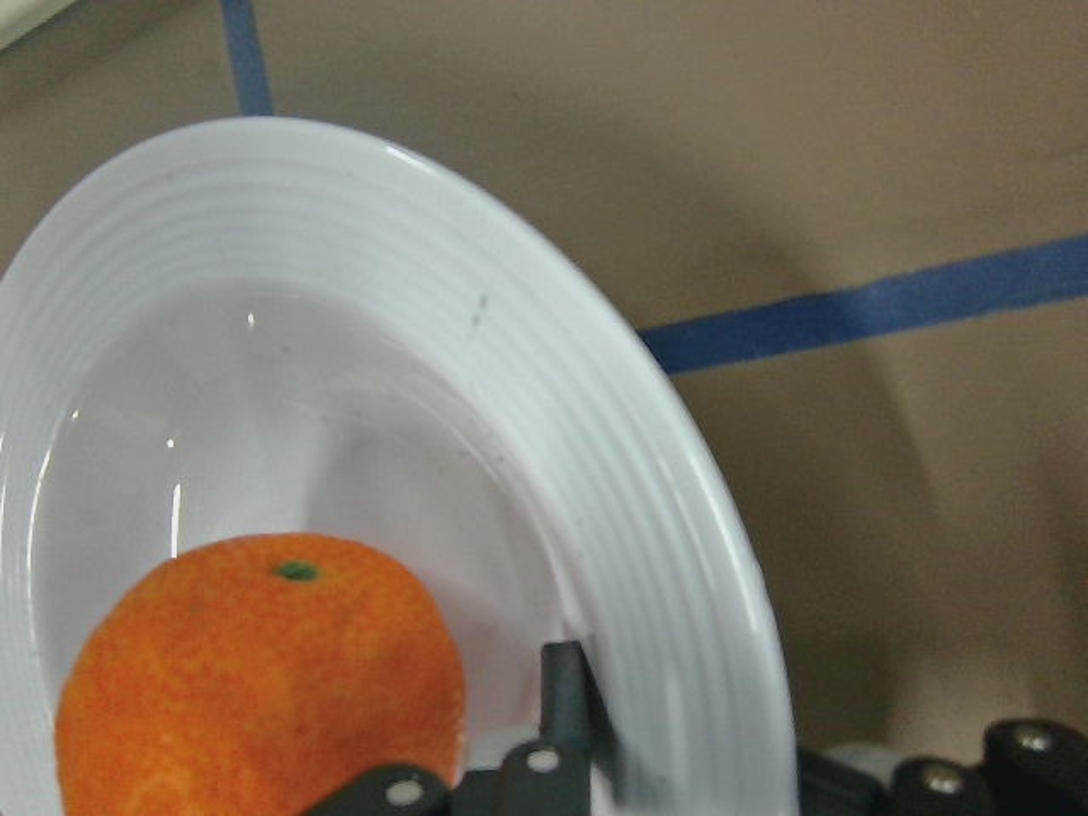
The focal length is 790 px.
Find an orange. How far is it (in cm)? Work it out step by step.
Location: (269, 667)
Endpoints: (72, 674), (461, 674)
Size in the image = 461 − 72 = 389 px
Real size ≈ 6.5 cm
Depth = focal length × real size ÷ size in the image = 790 × 6.5 ÷ 389 = 13.2 cm
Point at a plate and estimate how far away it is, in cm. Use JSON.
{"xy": [274, 323], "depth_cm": 16.2}
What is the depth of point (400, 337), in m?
0.145
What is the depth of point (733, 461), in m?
0.153
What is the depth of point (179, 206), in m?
0.154
